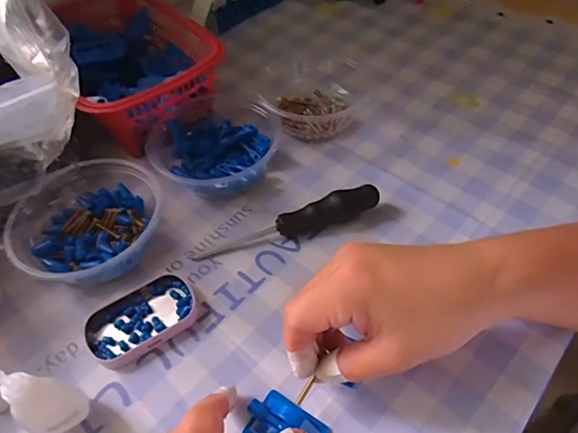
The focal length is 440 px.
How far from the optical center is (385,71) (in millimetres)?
504

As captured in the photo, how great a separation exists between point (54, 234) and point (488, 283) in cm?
32.3

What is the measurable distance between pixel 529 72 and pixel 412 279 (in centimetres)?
37.9

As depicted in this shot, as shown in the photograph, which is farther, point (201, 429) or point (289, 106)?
point (289, 106)

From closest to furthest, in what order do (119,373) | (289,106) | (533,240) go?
(533,240) → (119,373) → (289,106)

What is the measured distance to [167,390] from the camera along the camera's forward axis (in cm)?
29.6

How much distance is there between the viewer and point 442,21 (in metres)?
0.57

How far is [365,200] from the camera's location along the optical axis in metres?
0.36

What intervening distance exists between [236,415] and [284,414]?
1.31 inches

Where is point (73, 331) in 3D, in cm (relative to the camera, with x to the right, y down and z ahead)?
(-15.9, 8.5, 32.5)

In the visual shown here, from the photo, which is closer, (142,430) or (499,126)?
(142,430)

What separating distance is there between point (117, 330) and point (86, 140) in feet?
0.72

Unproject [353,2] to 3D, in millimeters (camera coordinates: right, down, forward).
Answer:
(88, -292, 615)

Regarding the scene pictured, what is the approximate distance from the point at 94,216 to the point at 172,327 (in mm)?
124

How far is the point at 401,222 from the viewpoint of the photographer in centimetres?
37.3

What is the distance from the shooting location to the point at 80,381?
0.30m

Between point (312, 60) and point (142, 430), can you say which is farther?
point (312, 60)

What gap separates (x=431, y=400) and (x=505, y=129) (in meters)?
0.28

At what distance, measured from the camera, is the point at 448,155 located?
0.42 meters

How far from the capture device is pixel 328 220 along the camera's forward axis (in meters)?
0.36

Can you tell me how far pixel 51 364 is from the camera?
0.31 meters

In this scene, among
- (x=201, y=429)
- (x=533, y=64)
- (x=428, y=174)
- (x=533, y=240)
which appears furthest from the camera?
(x=533, y=64)

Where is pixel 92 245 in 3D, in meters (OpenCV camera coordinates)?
(-0.156, 0.023, 0.351)
